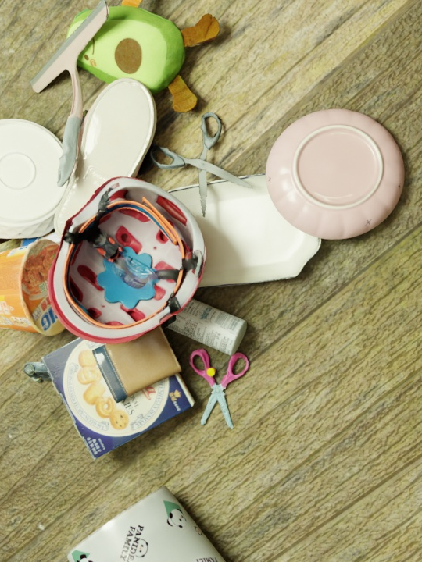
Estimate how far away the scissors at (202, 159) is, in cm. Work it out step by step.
Edge pixels: (203, 113), (250, 188)
Actual size across the view ≈ 13.5 cm
Size in pixels = √((250 - 203)² + (188 - 113)²) = 89 px
Focal length ≈ 720 px
Depth = focal length × actual size / size in pixels = 720 × 13.5 / 89 = 109.2 cm
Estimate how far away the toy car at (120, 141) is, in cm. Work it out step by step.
Edge pixels: (101, 99), (101, 183)
Actual size across the view ≈ 13.5 cm
Size in pixels = 183 - 99 = 84 px
Depth = focal length × actual size / size in pixels = 720 × 13.5 / 84 = 115.7 cm
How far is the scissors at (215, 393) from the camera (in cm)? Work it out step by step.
Edge pixels: (204, 349), (204, 424)
Actual size across the view ≈ 11.8 cm
Size in pixels = 424 - 349 = 75 px
Depth = focal length × actual size / size in pixels = 720 × 11.8 / 75 = 113.3 cm
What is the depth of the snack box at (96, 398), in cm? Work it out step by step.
Edge pixels: (78, 432), (180, 376)
Actual size across the view ≈ 18.4 cm
Size in pixels = √((180 - 78)² + (432 - 376)²) = 116 px
Depth = focal length × actual size / size in pixels = 720 × 18.4 / 116 = 114.2 cm
